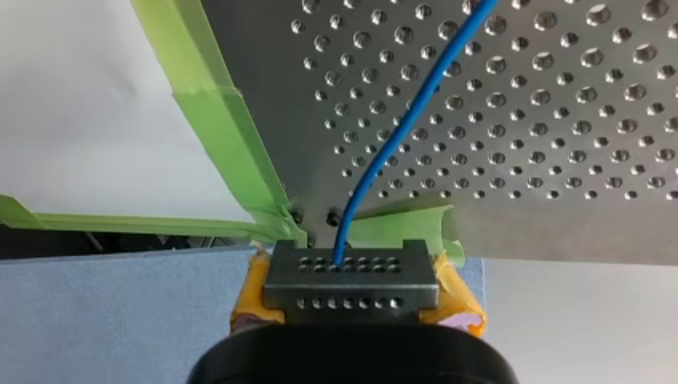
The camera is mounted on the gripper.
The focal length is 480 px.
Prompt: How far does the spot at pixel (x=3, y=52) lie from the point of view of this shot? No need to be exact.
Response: 30 cm

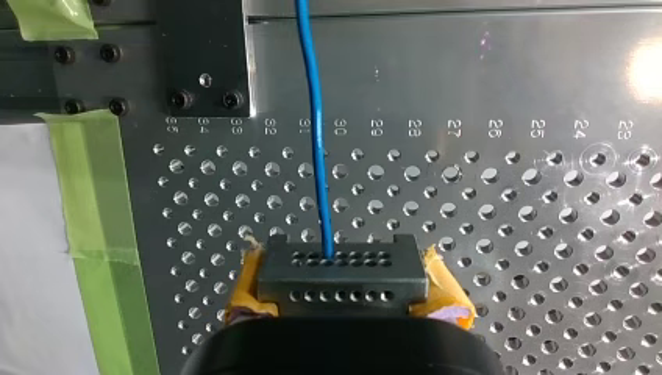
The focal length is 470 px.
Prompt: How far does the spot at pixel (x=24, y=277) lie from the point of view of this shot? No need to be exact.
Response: 33 cm

